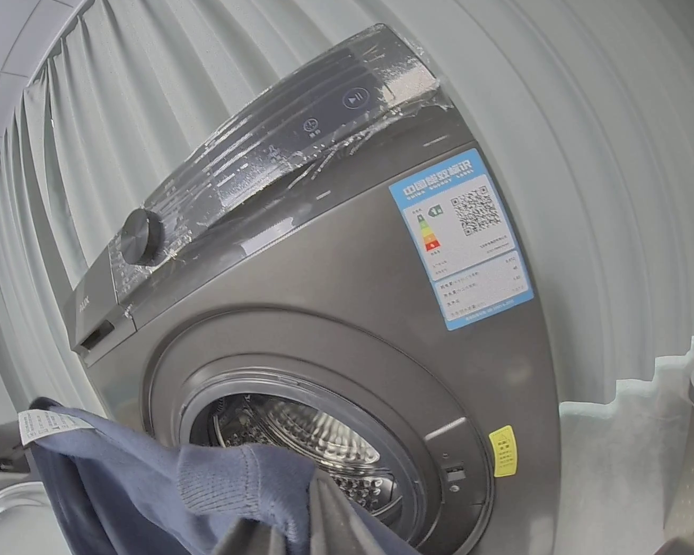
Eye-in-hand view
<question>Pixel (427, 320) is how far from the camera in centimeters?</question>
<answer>Approximately 20.7 cm</answer>
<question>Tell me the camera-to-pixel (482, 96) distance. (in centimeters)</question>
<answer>Approximately 21.0 cm</answer>
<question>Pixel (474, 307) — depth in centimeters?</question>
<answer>Approximately 19.8 cm</answer>
